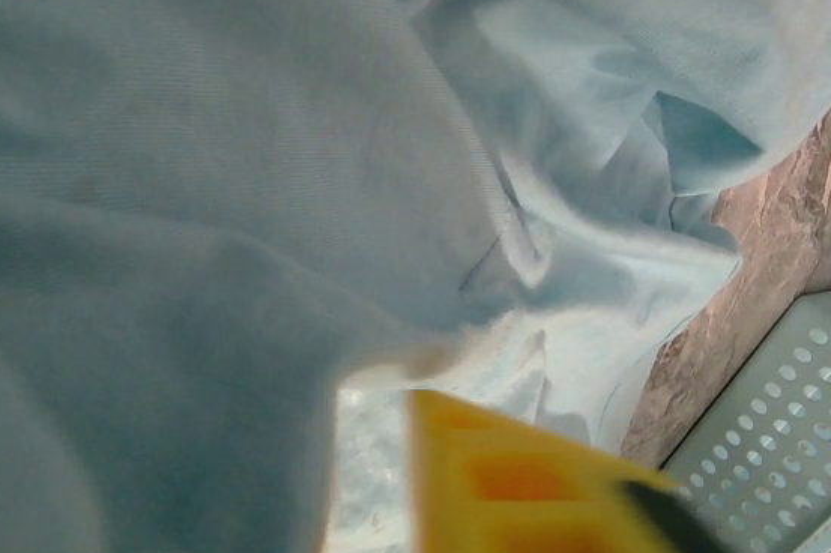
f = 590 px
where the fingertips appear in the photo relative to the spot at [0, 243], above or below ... Below
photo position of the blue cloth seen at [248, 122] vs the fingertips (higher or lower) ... Higher
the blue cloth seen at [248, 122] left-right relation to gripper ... Left
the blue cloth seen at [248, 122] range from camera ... 4 inches
